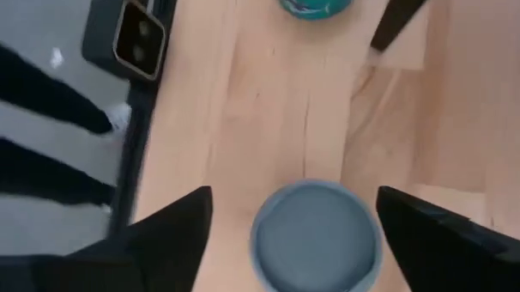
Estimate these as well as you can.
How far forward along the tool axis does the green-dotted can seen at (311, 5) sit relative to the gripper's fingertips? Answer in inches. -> Approx. 4.6 in.
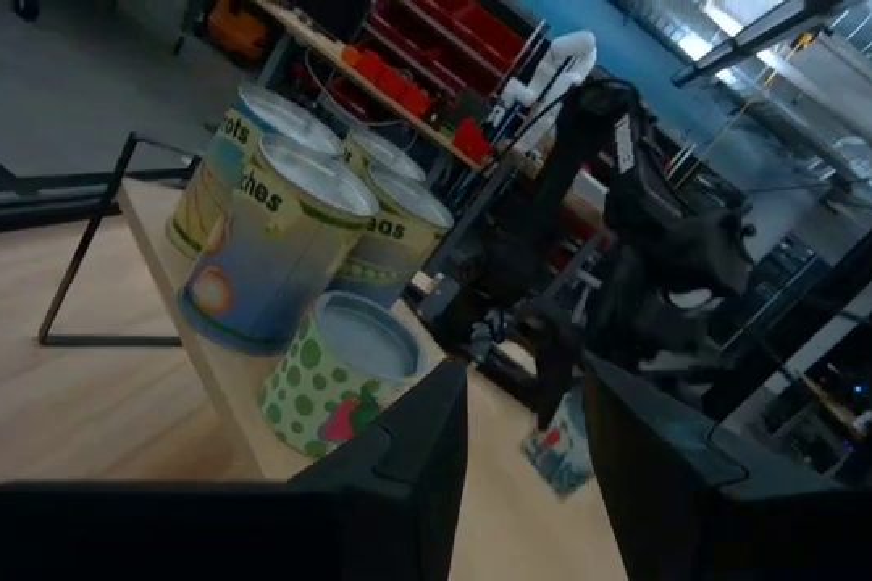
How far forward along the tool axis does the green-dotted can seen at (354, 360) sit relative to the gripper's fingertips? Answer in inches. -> Approx. 4.6 in.
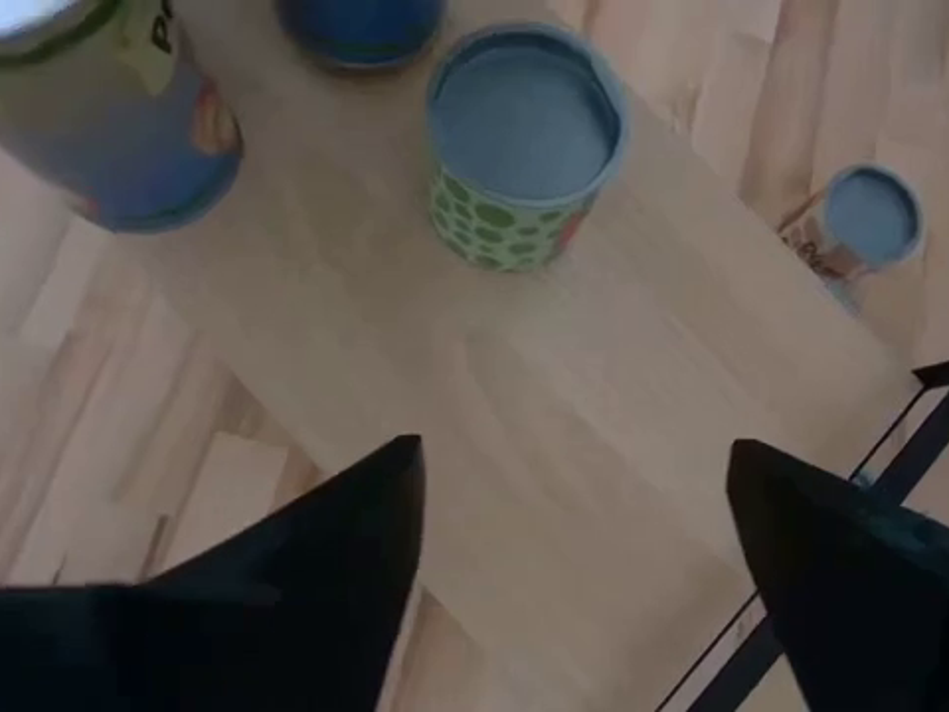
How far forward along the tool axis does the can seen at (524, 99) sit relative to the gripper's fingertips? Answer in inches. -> Approx. 4.8 in.
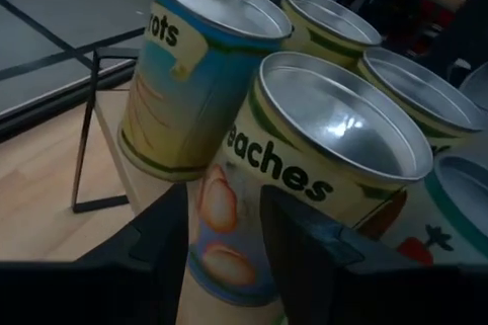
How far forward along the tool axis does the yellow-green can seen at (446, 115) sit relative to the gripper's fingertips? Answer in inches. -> Approx. 2.1 in.
